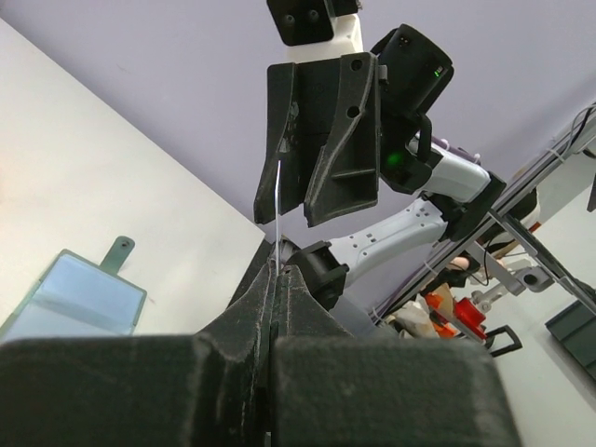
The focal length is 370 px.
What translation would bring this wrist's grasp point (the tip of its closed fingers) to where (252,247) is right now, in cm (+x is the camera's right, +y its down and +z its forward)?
(-8.9, 2.0, 58.6)

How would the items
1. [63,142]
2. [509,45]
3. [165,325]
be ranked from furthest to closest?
[509,45], [63,142], [165,325]

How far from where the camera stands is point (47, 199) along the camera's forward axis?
0.448m

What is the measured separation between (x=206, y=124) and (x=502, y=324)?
9.242 ft

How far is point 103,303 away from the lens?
0.382 m

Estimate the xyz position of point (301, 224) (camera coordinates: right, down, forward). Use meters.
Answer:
(0.002, -0.007, 0.847)

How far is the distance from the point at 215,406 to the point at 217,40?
802 millimetres

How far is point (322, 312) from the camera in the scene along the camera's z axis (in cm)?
9.4

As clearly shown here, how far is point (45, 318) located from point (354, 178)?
11.88 inches

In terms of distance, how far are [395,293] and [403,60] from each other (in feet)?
2.114

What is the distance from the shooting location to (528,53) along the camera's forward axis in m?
0.664

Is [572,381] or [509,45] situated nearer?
[509,45]

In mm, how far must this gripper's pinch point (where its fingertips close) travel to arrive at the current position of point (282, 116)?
131

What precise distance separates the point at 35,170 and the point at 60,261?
0.551 feet

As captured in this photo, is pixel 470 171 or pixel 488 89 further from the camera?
pixel 488 89

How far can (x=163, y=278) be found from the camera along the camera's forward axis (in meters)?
0.485

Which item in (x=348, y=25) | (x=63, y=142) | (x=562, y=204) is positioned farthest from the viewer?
(x=562, y=204)

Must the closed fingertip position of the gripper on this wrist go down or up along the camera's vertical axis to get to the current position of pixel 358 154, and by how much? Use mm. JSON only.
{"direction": "up", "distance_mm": 68}

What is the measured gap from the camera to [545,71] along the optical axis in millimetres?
672

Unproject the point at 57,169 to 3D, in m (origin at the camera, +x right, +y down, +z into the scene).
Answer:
(-0.339, -0.082, 0.503)

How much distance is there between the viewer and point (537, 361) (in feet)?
7.869

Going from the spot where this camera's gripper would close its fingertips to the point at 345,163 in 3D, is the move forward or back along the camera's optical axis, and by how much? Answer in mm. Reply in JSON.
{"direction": "forward", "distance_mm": 84}

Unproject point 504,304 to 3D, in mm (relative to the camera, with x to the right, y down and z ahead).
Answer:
(1607, 599, 2851)

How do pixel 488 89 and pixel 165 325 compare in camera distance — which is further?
pixel 488 89

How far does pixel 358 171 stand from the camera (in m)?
0.242

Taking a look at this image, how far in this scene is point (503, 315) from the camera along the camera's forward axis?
2.805m

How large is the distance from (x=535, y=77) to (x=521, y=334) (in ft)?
8.135
